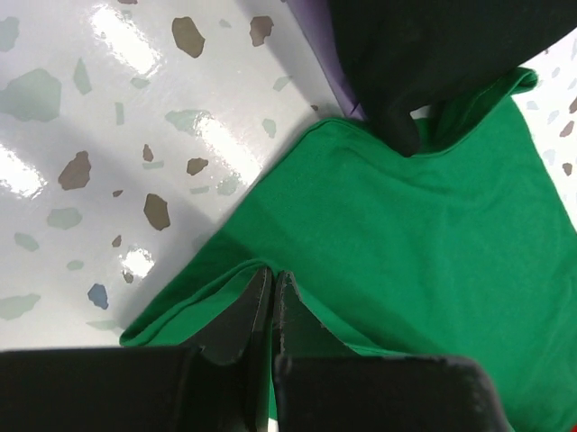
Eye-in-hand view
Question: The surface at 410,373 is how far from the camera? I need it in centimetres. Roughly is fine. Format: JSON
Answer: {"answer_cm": 3}

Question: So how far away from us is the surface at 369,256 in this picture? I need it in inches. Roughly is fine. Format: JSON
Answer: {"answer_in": 10}

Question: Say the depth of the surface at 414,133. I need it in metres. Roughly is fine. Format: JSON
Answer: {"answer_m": 0.19}

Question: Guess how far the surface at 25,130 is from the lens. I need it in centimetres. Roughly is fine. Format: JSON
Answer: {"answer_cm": 16}

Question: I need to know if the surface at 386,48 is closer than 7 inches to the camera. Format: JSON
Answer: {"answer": true}

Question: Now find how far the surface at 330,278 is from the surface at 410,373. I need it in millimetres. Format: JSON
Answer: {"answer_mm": 220}

